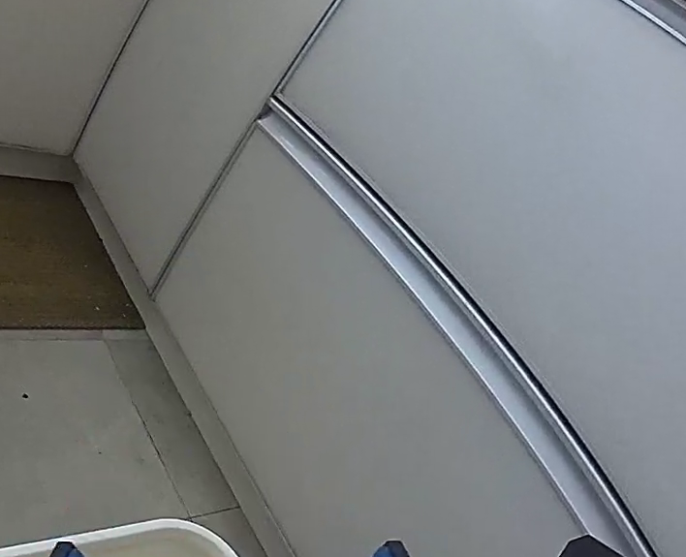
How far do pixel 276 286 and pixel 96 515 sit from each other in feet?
1.051

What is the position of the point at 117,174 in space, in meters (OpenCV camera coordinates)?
(-0.338, -0.171, 0.874)

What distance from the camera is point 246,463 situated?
643 mm

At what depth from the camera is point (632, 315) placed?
0.413 meters

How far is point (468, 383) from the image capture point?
1.604 feet

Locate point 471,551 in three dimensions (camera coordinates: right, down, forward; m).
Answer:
(0.117, 0.224, 0.463)

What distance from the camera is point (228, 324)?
68.1 centimetres

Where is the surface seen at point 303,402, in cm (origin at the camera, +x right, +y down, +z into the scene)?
(-3.9, 12.6, 60.1)

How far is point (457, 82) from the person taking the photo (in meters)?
0.523

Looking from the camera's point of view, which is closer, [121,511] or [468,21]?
[468,21]

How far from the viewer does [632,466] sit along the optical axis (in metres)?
0.395

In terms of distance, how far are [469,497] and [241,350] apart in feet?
1.020

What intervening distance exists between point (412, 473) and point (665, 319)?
0.259 meters

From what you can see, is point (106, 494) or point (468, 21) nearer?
point (468, 21)

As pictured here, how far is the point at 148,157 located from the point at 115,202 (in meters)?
0.103

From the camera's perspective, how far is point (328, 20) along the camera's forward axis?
623 millimetres

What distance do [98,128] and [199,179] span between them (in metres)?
0.321

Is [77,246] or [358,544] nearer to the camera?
[358,544]

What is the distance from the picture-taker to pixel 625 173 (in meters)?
0.424

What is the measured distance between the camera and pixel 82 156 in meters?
0.958

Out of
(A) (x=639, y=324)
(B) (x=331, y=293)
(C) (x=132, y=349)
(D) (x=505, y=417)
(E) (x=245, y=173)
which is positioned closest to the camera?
(A) (x=639, y=324)

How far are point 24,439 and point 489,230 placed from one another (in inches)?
21.01

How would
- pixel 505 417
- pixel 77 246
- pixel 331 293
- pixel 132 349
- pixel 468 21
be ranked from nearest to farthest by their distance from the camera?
pixel 505 417 < pixel 468 21 < pixel 331 293 < pixel 132 349 < pixel 77 246
